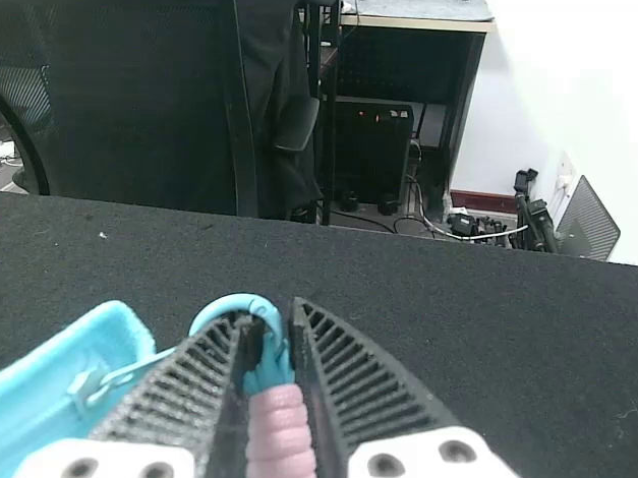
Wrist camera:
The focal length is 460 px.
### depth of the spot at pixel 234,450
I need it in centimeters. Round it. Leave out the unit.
10

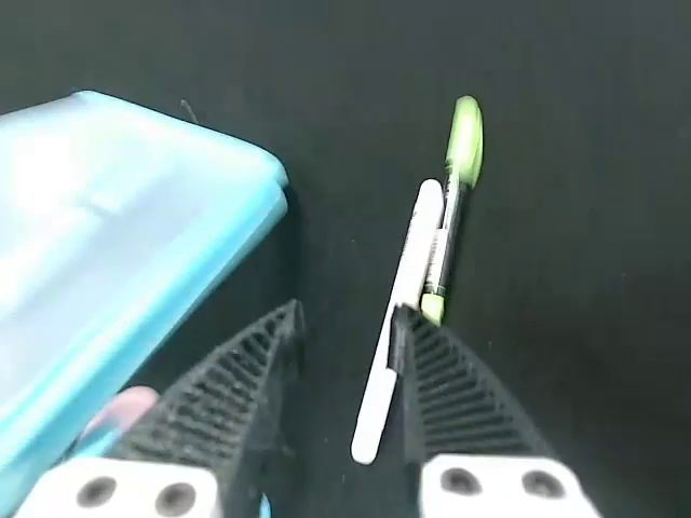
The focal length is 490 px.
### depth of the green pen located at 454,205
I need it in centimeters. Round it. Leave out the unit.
25

